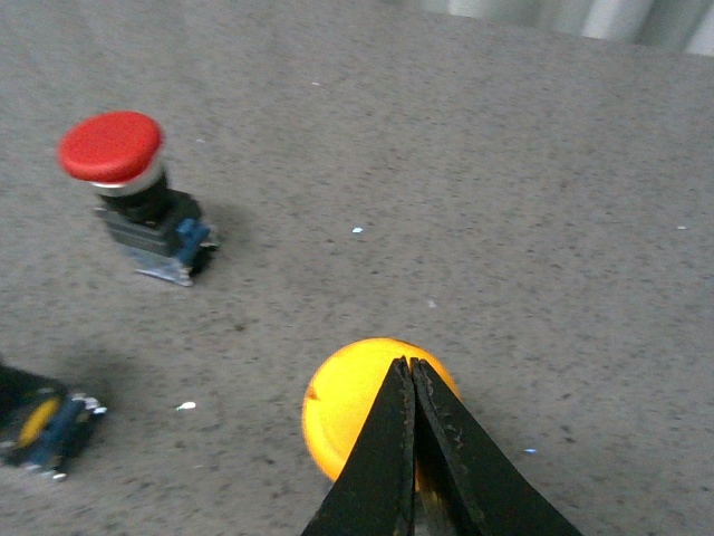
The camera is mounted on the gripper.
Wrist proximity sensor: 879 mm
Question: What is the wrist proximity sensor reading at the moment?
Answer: 879 mm

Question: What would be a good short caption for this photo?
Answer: Gripper over push-button parts on a grey speckled surface

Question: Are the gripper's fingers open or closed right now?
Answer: Closed, tips together

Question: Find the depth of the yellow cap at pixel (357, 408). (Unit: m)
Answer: 0.106

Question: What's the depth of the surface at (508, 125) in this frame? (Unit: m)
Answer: 0.291

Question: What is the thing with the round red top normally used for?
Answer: Pressing to stop or control a machine

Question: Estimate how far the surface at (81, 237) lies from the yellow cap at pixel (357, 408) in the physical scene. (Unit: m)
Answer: 0.208

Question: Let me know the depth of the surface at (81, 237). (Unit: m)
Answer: 0.240

